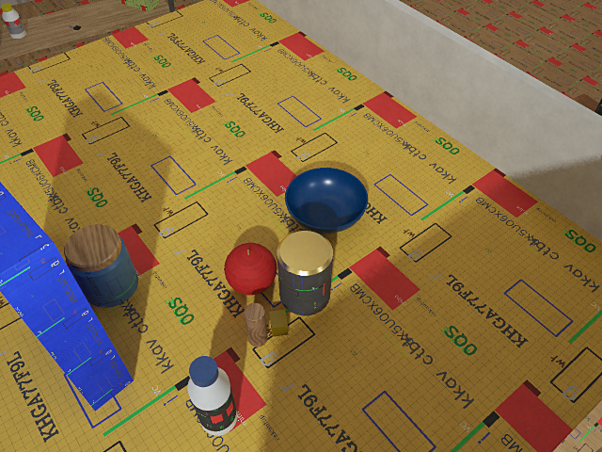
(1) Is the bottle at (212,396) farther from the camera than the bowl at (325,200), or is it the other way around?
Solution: the bowl
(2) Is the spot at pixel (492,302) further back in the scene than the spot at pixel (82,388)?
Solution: yep
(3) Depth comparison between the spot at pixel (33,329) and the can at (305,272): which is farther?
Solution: the can at (305,272)
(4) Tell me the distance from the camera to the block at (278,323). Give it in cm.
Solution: 74.9 cm
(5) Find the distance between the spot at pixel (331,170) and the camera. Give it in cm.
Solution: 91.7 cm
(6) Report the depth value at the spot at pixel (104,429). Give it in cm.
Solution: 68.4 cm
